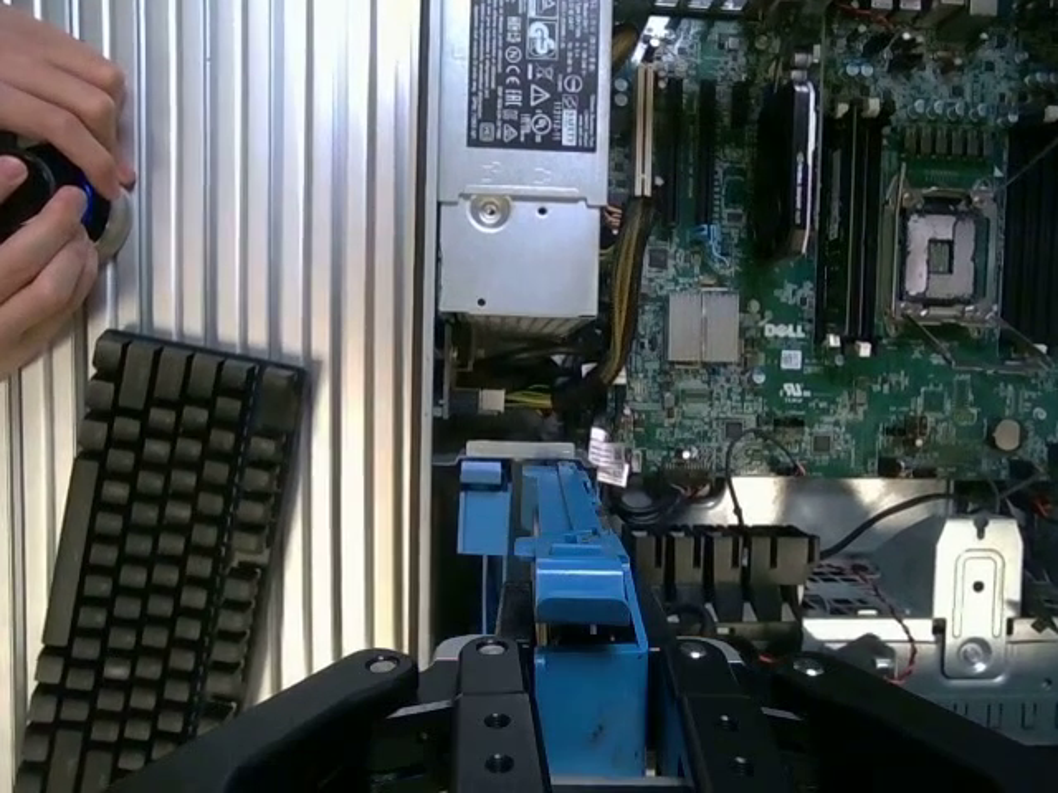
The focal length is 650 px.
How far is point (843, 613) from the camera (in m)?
0.348
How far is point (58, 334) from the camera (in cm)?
41.2
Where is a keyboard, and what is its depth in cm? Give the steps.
Position in the image: (159, 564)
Edge pixels: (56, 559), (264, 598)
Size in pixels = √((264 - 56)² + (598 - 559)²) = 212 px
True size ≈ 12.3 cm
Depth = focal length · true size / size in pixels = 650 · 12.3 / 212 = 37.7 cm
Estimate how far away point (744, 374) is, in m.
0.414
